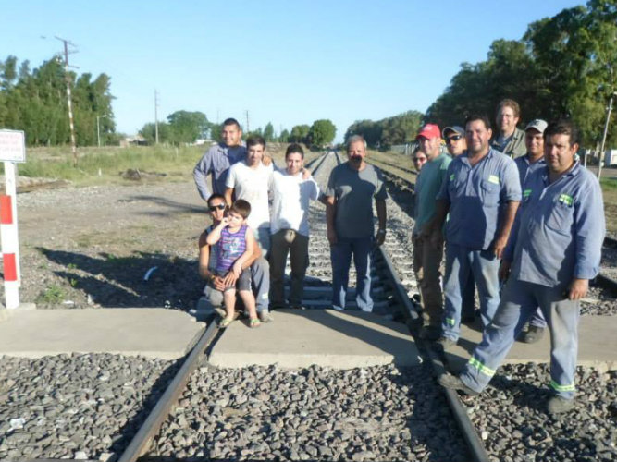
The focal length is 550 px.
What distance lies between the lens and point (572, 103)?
40010 mm

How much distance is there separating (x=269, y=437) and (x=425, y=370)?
151 cm

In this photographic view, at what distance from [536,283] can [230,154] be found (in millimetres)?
3930

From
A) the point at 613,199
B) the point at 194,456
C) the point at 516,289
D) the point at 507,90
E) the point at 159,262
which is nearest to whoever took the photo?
the point at 194,456

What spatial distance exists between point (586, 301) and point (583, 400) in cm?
297

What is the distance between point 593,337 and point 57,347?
14.9 feet

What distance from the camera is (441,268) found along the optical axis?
25.7ft

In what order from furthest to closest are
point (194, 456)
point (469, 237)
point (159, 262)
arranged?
point (159, 262), point (469, 237), point (194, 456)

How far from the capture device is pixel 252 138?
5.59 meters

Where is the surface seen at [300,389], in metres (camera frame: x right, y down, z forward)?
(-0.06, 1.14, 3.93)

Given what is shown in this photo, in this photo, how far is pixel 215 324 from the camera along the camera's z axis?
16.7 feet

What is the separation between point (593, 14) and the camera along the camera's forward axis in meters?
41.4

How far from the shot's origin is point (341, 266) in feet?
18.9

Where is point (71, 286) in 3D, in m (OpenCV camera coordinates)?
(-3.03, 0.72, 7.13)

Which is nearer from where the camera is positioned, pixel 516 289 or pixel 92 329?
pixel 516 289

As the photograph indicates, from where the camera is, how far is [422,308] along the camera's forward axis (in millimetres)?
5762

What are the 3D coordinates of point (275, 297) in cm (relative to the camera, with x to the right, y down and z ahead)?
(-36, 72, 589)

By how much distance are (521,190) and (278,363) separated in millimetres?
2435

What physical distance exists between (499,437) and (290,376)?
1.55 m

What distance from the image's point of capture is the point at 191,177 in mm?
30179

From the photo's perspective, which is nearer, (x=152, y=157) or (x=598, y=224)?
(x=598, y=224)

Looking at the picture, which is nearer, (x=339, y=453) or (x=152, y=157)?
(x=339, y=453)

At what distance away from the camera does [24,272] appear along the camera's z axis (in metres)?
7.75
